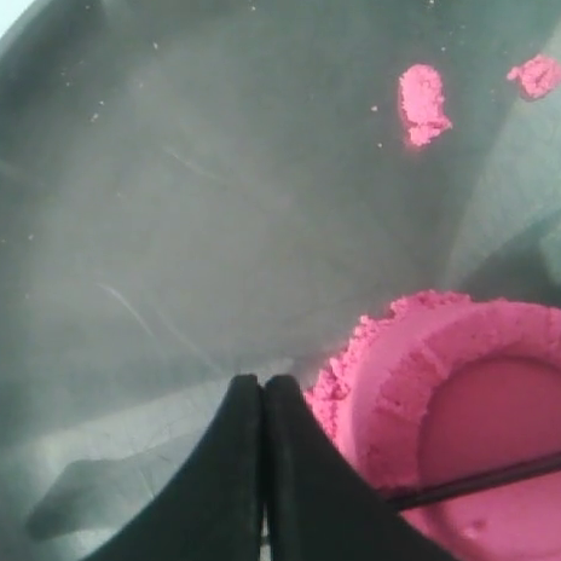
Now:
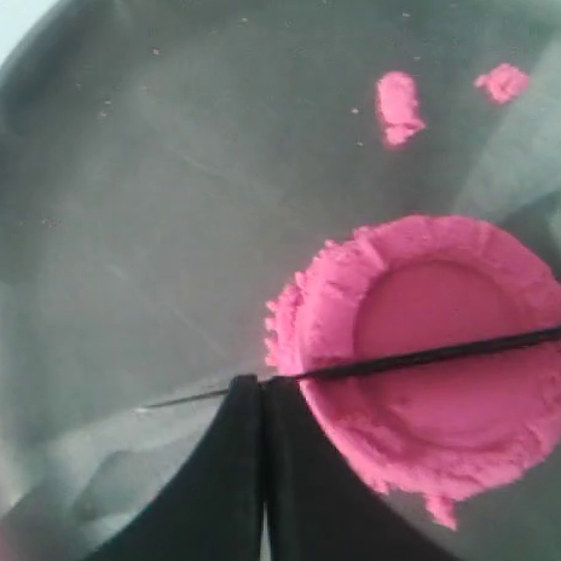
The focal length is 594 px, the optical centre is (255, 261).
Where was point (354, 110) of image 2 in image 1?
[374, 108]
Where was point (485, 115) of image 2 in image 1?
[516, 111]
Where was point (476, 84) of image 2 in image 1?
[509, 77]
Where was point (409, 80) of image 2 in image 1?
[435, 74]
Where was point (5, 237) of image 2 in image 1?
out of view
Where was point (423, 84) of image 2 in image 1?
[450, 77]
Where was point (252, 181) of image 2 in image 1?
[261, 189]
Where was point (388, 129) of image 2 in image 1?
[411, 129]
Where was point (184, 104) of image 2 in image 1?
[185, 103]
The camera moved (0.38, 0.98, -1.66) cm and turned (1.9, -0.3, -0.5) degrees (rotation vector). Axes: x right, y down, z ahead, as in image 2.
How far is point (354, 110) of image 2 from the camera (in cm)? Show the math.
In image 1: (374, 108)
Lens distortion: small
Corrected for the turn = (374, 108) rotated by (-1.9, 0.3, 0.5) degrees = (378, 130)
Shift in x = 378 - 354 = 24 px
Pixels from centre = 378 - 255 = 123 px
Depth = (focal length · move right - pixels from centre · move ahead) / shift = (594 · 0.38 - 123 · (-1.66)) / 24 = (225.72 - (-204.18)) / 24 = 429.9 / 24 = 17.9 cm
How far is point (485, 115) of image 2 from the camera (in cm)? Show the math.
In image 1: (516, 111)
Lens distortion: small
Corrected for the turn = (516, 111) rotated by (-1.9, 0.3, 0.5) degrees = (519, 134)
Shift in x = 519 - 485 = 34 px
Pixels from centre = 519 - 255 = 264 px
Depth = (focal length · move right - pixels from centre · move ahead) / shift = (594 · 0.38 - 264 · (-1.66)) / 34 = (225.72 - (-438.24)) / 34 = 663.96 / 34 = 19.5 cm
